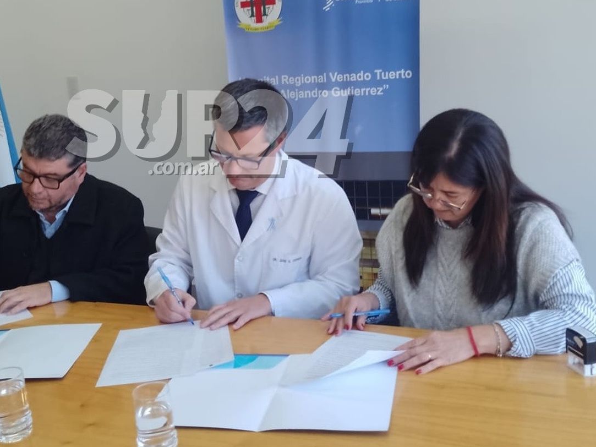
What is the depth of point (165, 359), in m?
1.459
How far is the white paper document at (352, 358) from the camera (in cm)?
135.5
